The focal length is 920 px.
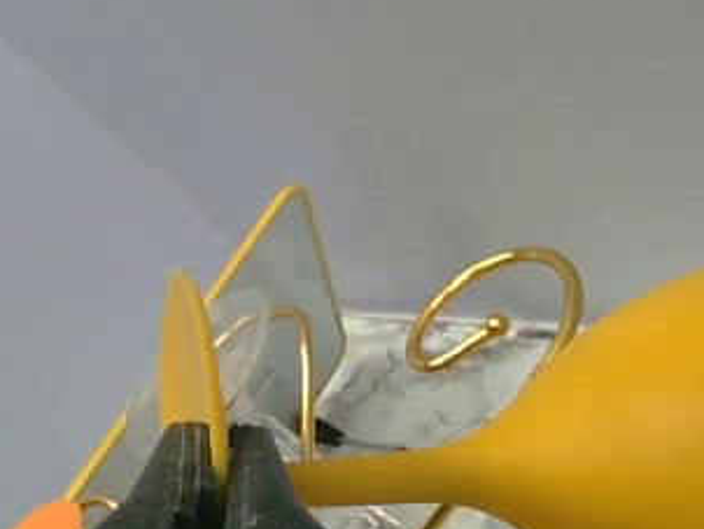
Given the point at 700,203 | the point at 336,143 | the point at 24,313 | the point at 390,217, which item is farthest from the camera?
the point at 24,313

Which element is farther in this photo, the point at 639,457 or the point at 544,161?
the point at 544,161

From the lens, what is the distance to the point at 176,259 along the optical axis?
0.961 metres

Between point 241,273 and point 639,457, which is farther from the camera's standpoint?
point 241,273

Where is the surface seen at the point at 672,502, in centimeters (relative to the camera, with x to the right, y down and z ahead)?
(5.0, 3.8, 14.7)

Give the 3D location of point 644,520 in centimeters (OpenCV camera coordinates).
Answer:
(4.7, 4.1, 14.9)

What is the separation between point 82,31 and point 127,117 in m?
0.125

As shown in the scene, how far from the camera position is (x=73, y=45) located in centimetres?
78.7

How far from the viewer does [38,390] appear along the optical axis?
872 millimetres

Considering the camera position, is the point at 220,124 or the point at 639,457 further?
the point at 220,124

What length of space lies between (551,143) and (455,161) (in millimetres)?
87

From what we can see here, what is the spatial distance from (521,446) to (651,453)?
0.070 ft

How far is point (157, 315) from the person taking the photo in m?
0.949

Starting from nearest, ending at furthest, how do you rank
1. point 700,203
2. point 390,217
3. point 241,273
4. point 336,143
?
point 700,203, point 241,273, point 336,143, point 390,217

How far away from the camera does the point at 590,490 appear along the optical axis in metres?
0.152

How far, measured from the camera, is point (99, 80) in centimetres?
82.4

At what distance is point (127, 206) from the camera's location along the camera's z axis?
93.0cm

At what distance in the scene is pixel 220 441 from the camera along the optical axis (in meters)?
0.126

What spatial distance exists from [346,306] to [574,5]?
57.0cm

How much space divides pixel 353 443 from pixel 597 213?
32.6 cm

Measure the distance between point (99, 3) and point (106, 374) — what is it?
0.383 meters

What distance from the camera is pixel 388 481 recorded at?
0.515ft

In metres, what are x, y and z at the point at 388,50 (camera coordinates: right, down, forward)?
(0.020, -0.127, 0.559)
